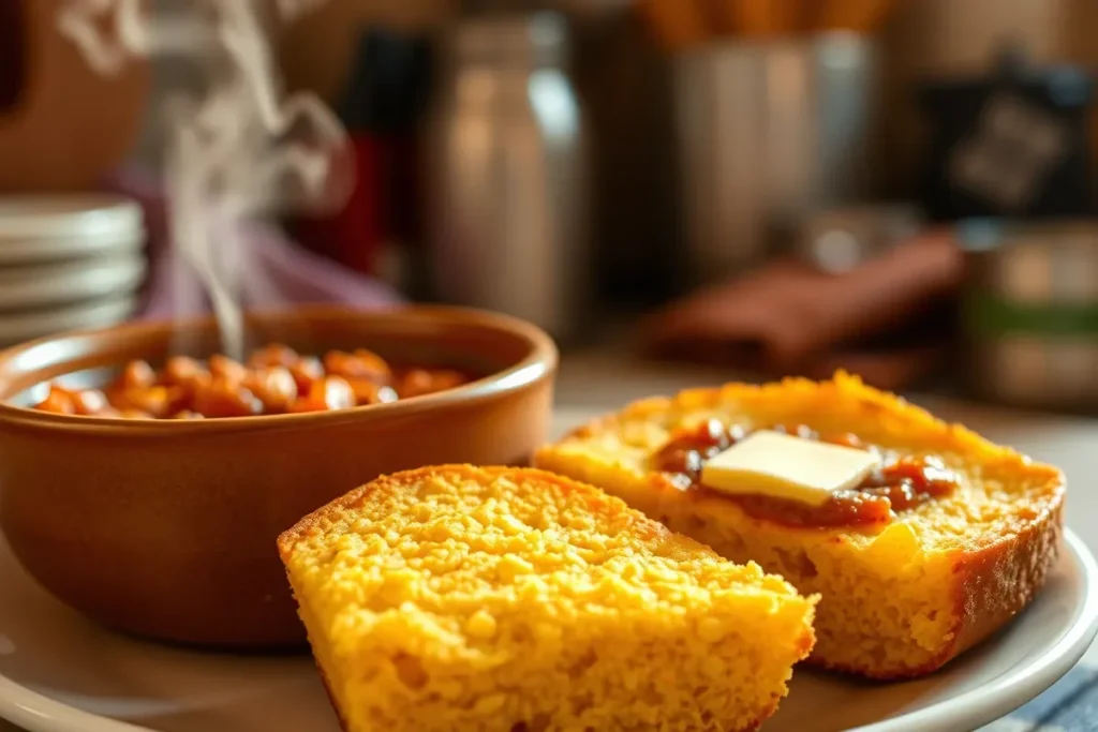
(1) distance from camera to the purple cloth seen at <255, 259>? Measure in cm.
Solution: 71.4cm
